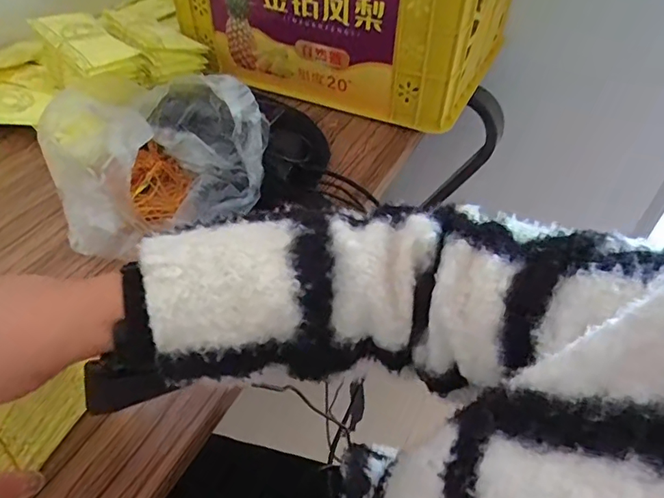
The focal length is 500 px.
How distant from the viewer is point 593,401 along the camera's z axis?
0.634 ft

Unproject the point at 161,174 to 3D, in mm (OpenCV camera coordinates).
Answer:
(-192, -84, 562)

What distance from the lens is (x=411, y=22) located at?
591 mm

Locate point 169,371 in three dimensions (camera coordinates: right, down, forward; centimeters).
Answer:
(-9.0, 6.8, 27.4)

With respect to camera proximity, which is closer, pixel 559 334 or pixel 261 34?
pixel 559 334

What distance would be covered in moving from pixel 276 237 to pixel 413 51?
0.412m

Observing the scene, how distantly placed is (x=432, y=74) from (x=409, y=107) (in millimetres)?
56

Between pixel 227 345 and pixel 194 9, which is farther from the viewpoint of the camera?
pixel 194 9

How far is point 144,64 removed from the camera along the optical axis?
0.696m

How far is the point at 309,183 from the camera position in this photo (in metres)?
0.566

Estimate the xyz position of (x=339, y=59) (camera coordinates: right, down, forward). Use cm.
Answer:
(1.0, -25.5, 66.9)

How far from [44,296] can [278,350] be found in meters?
0.136

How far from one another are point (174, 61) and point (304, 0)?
0.671ft

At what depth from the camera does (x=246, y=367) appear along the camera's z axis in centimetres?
29.5

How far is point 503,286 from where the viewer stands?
0.875ft

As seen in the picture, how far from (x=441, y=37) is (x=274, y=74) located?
264mm

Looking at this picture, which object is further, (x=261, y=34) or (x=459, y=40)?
(x=261, y=34)

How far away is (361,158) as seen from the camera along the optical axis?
645mm

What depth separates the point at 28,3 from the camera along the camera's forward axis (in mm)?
955

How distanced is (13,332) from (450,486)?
243 mm

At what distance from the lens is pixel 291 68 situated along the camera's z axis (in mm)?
720

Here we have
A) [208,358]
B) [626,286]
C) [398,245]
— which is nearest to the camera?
[626,286]

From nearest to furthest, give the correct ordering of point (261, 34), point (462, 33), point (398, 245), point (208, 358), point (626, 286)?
point (626, 286) → point (208, 358) → point (398, 245) → point (462, 33) → point (261, 34)
